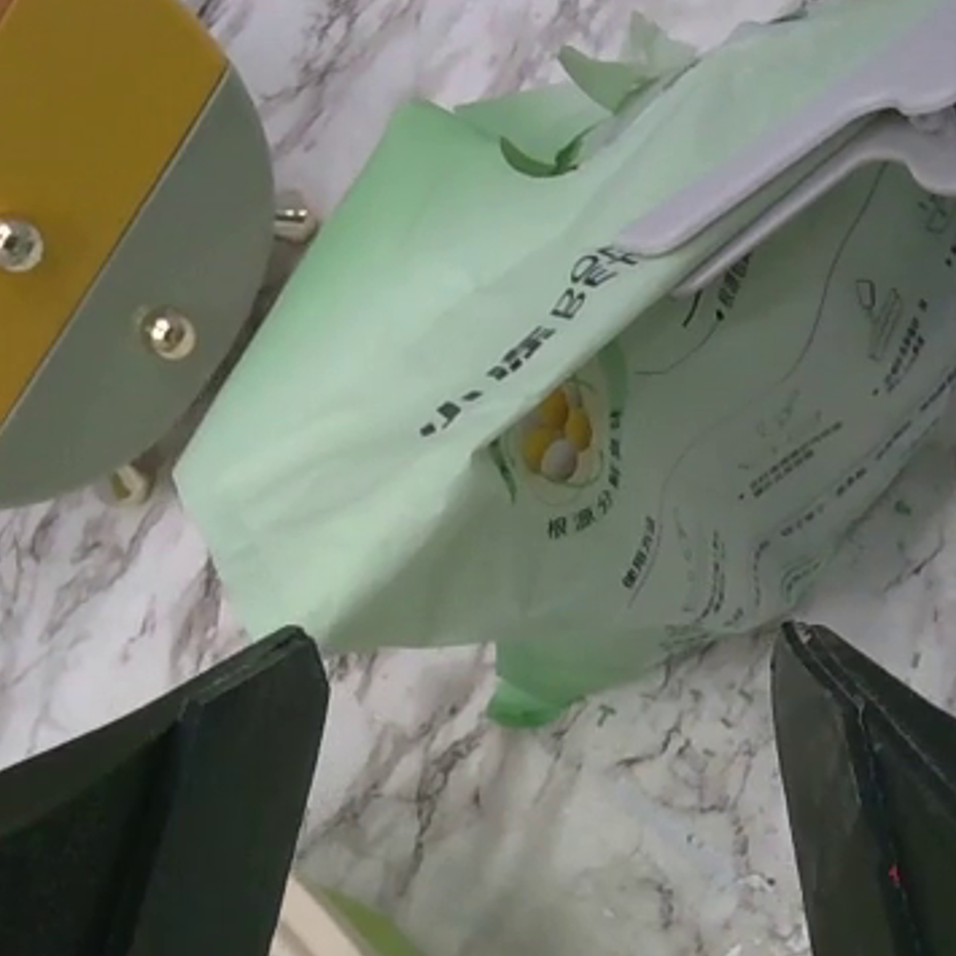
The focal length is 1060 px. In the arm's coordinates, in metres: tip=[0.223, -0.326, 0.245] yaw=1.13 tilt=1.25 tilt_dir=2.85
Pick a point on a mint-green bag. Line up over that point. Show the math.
Mint-green bag: at (655, 456)
Going straight down, the gripper lands at: (858, 786)
Gap right in the image ~ -0.014 m
Gap up in the image ~ 0.065 m
Image right, in the arm's axes = (cos(yaw), sin(yaw)) = (cos(1.13), sin(1.13)) = (0.427, 0.904)
Image up, in the arm's axes = (-sin(yaw), cos(yaw)) = (-0.904, 0.427)
Move = gap right * image right + gap up * image up = -0.014 * (0.427, 0.904) + 0.065 * (-0.904, 0.427) = (-0.065, 0.015) m
Goal = tip + move = (0.223, -0.326) + (-0.065, 0.015) = (0.158, -0.311) m
Length of the move = sqrt((-0.065)**2 + 0.015**2) = 0.067 m
Already lined up (within 0.02 m)? 0.067 >= 0.02, so no
